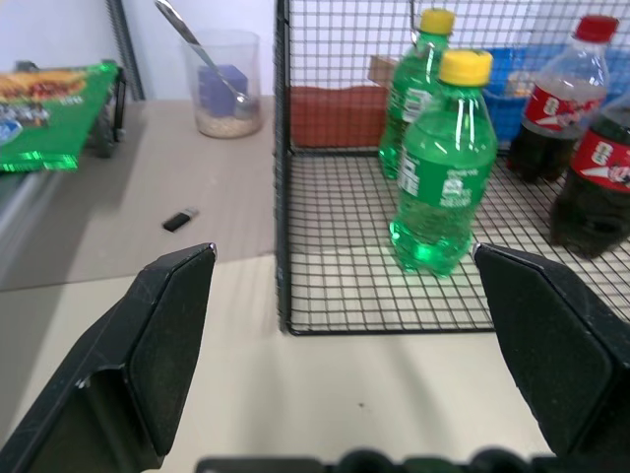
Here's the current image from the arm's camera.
How far does point (304, 291) lie from the point of view of this shot (millimetres)?
305 mm.
How far does point (127, 406) lie from the point of view of this shot (millimetres)?
61 mm.
How far does point (620, 225) lie from the point of view of this shot (millimetres)?
297 mm.
